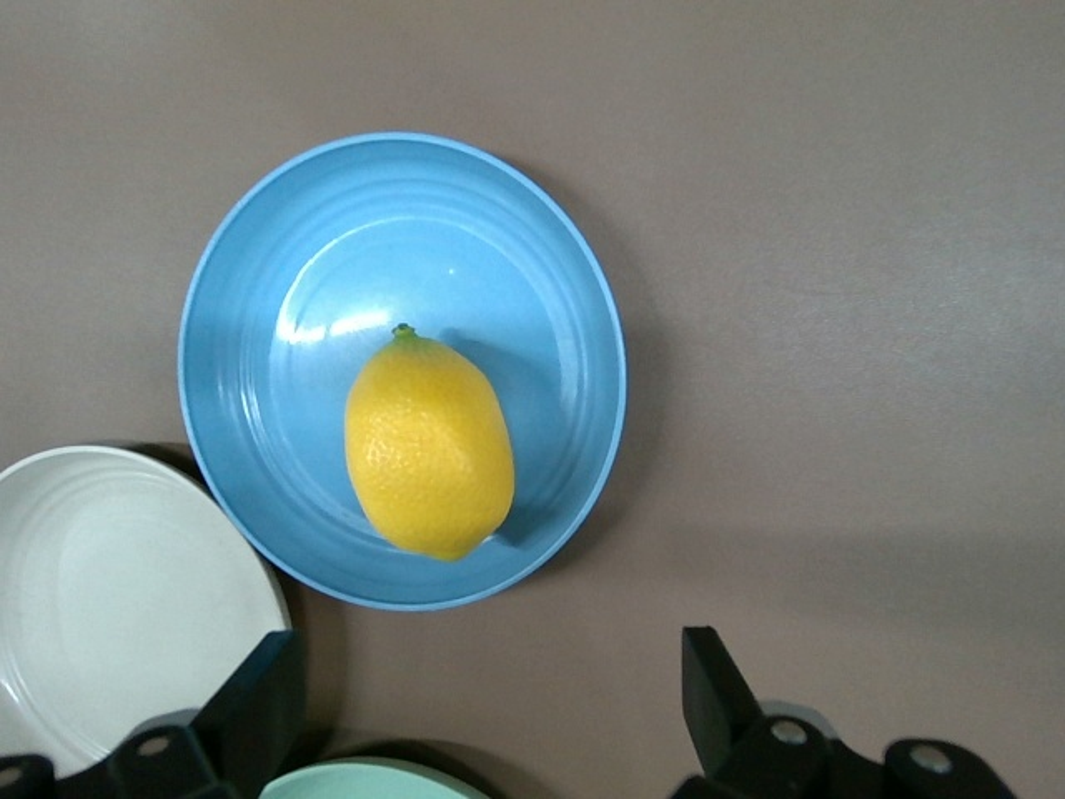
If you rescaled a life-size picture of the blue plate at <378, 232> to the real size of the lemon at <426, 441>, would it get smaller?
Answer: yes
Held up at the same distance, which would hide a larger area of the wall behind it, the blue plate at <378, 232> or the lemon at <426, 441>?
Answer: the blue plate
